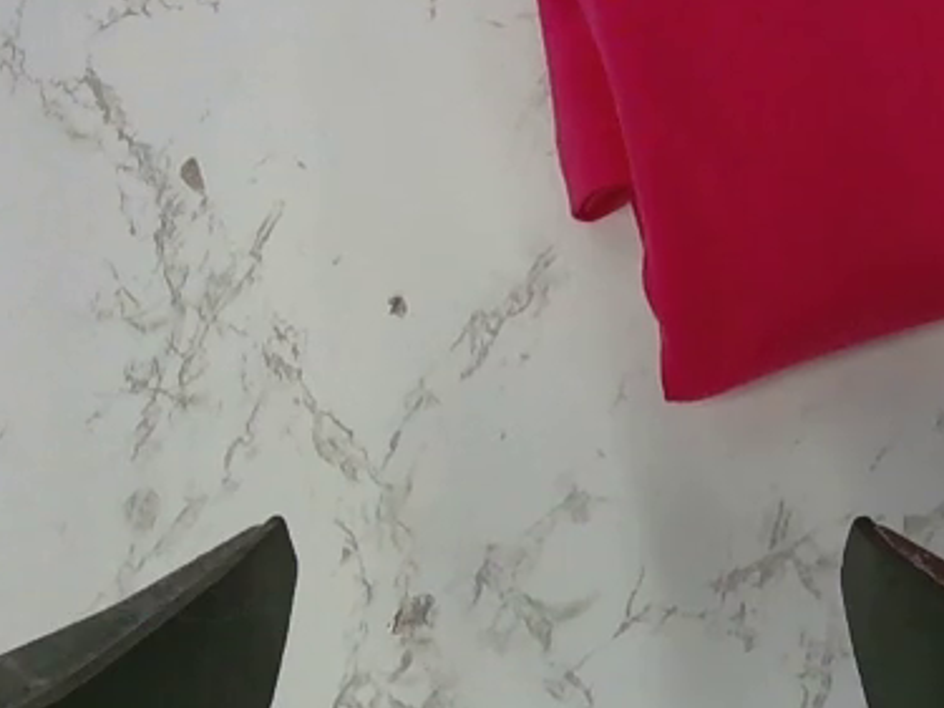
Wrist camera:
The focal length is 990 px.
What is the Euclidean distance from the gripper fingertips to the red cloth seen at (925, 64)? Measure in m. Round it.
Roughly 0.13 meters
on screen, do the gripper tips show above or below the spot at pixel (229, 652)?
Above
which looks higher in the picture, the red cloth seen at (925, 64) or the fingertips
The red cloth seen at (925, 64)
